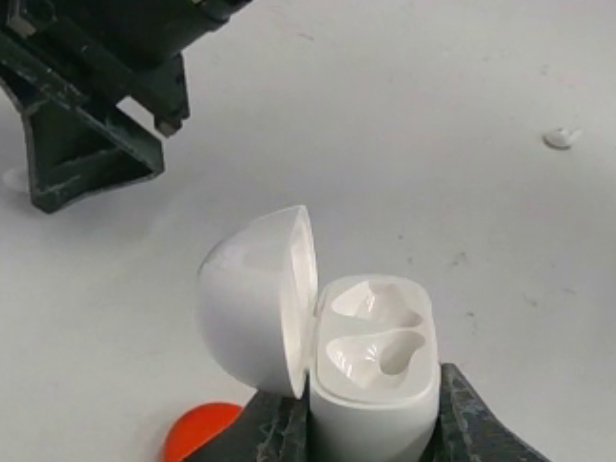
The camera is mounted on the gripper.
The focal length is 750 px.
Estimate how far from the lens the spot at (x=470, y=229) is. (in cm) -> ~45.9 centimeters
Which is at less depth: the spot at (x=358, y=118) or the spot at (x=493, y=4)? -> the spot at (x=358, y=118)
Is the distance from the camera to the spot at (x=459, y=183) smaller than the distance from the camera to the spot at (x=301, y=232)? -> no
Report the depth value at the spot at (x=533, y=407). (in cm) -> ~38.6 centimeters
